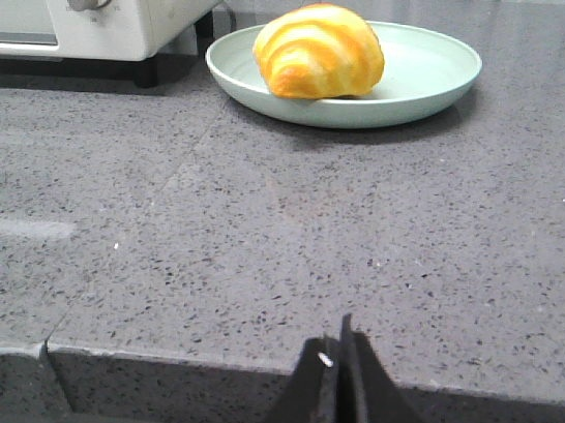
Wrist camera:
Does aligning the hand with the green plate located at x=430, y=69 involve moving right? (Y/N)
Y
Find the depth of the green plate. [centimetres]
Looks like 40.4 centimeters.
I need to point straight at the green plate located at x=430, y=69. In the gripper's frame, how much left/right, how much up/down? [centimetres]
Move 7.6 centimeters right and 5.2 centimeters up.
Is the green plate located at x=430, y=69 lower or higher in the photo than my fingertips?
In the photo, the green plate located at x=430, y=69 appears higher than the fingertips.
